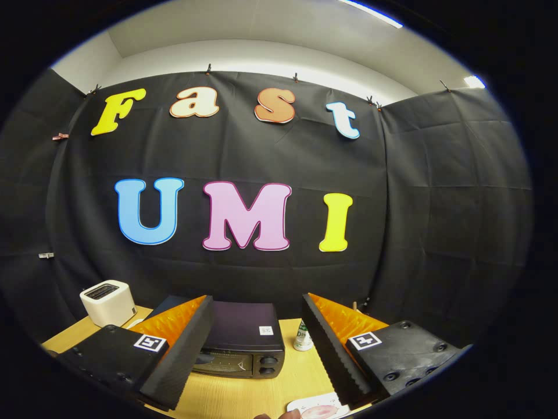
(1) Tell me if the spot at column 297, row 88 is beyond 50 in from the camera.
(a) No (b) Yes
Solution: a
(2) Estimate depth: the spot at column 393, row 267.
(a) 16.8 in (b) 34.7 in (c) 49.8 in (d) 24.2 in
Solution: b
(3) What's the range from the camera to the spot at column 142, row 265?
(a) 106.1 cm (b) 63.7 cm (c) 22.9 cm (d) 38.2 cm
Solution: b
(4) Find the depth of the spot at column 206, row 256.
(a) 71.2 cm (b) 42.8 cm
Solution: a
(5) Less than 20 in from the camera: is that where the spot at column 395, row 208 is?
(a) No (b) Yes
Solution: a
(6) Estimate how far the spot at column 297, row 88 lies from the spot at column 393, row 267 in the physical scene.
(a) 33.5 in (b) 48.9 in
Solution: b
